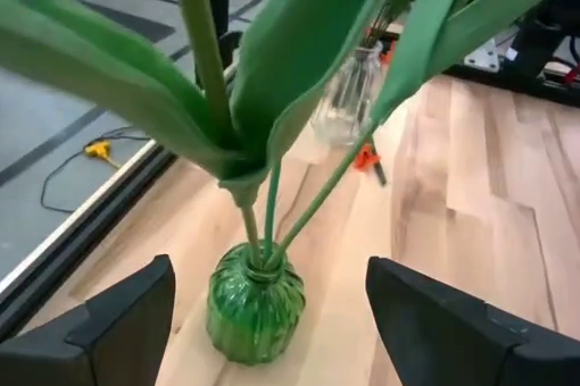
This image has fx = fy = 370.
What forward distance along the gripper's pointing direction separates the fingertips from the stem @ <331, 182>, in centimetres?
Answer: 8.0 cm.
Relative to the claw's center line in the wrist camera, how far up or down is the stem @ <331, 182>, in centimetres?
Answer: 0.5 cm up.
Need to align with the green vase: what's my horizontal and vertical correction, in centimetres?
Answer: 0.1 cm to the left; 7.3 cm down.
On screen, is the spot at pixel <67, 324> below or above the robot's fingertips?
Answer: Below.
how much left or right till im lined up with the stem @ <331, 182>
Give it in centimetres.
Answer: 3.5 cm to the right.
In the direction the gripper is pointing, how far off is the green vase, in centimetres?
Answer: 8.9 cm.
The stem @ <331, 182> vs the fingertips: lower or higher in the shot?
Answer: Higher.
